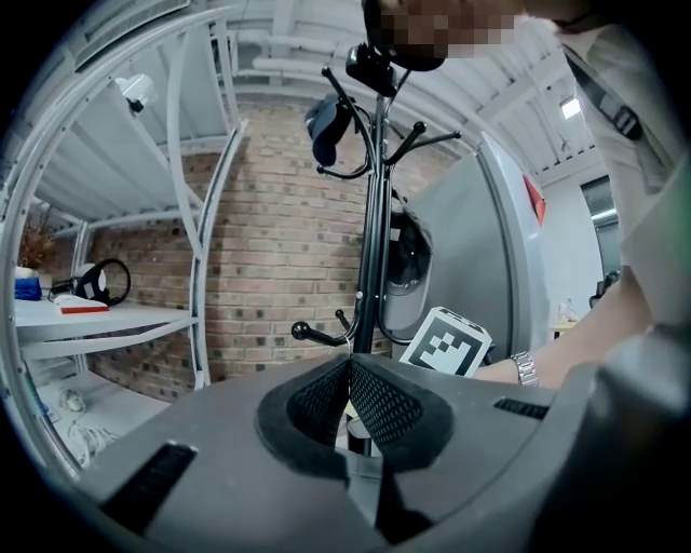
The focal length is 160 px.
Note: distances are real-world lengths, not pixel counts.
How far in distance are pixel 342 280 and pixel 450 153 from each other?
1736mm

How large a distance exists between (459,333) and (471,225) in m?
0.383

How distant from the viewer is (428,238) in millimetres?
289

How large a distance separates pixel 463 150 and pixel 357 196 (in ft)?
4.959

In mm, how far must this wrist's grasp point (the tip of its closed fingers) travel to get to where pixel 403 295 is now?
209

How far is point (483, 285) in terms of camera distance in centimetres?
33.2

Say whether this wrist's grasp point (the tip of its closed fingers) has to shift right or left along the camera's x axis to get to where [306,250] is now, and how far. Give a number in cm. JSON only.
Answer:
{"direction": "left", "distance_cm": 19.4}

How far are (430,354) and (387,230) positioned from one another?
217 mm

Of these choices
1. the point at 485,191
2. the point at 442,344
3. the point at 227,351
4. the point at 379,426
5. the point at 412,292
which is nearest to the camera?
the point at 379,426

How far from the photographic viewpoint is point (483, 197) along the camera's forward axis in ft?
1.054

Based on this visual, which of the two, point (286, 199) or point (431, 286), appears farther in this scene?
point (286, 199)

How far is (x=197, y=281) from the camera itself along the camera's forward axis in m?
0.463

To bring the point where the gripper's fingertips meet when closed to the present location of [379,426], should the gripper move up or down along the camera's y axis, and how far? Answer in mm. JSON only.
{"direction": "down", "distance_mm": 25}

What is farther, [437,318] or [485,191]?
[485,191]

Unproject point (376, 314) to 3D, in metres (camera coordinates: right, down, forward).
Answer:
(0.049, 0.067, 0.270)

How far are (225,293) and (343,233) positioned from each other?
59.6cm

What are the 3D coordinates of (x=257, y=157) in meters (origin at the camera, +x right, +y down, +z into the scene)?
(-0.471, -0.621, 0.677)

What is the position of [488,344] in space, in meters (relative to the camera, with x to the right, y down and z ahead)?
(0.118, 0.057, 0.105)

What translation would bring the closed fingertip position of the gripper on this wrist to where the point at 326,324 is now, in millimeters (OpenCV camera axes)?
(-101, 164, 591)

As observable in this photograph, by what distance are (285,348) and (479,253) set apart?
0.756 meters

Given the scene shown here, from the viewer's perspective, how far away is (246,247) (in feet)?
2.068

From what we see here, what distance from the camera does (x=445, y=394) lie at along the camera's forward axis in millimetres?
51

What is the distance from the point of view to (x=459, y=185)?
393 mm

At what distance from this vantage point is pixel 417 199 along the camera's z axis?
1.891 feet

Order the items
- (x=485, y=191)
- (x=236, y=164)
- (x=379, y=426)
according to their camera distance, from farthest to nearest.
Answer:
(x=236, y=164), (x=485, y=191), (x=379, y=426)

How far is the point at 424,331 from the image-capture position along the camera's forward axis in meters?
0.142

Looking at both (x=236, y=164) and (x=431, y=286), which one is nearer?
(x=431, y=286)
